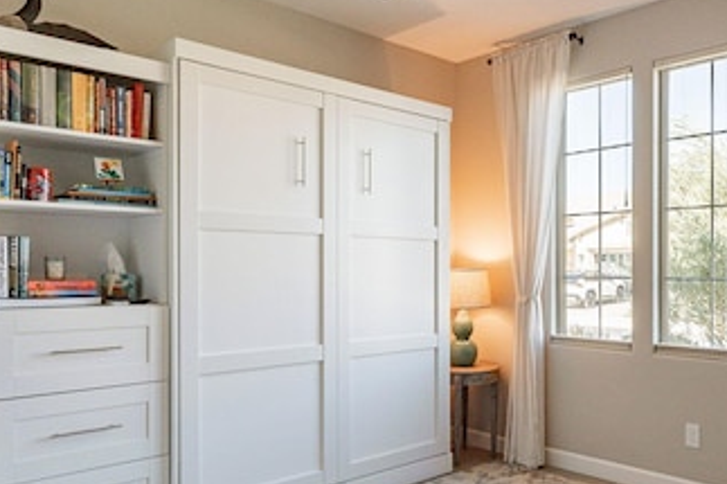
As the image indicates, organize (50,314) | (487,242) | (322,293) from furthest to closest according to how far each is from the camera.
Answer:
(487,242)
(322,293)
(50,314)

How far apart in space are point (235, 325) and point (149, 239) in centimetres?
56

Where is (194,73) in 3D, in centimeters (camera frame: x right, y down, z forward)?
(-73, -77, 319)

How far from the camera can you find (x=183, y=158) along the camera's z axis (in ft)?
10.3

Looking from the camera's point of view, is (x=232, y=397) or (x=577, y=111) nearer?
(x=232, y=397)

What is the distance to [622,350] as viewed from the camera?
3618 mm

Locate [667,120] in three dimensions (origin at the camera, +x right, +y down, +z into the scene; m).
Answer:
(1.77, -0.71, 3.49)

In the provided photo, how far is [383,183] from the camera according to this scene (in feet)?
12.5

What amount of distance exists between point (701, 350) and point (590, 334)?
2.49 feet

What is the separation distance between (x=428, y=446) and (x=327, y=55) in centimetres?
252

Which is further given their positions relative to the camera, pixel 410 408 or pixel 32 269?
pixel 410 408

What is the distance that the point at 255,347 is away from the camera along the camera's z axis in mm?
3309

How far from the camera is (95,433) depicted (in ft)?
9.58

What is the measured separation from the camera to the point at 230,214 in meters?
3.25

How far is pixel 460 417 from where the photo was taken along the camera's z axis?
4.27 metres

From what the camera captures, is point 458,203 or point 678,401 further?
point 458,203

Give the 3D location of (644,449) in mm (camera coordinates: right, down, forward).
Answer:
(1634, 1208, 3438)

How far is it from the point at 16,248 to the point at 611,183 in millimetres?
3054

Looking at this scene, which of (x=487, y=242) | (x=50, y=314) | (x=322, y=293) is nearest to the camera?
(x=50, y=314)

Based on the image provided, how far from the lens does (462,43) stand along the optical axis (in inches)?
174

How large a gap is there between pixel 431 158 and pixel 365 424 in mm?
1647

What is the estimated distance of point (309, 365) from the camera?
3.46m

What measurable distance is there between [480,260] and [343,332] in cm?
143
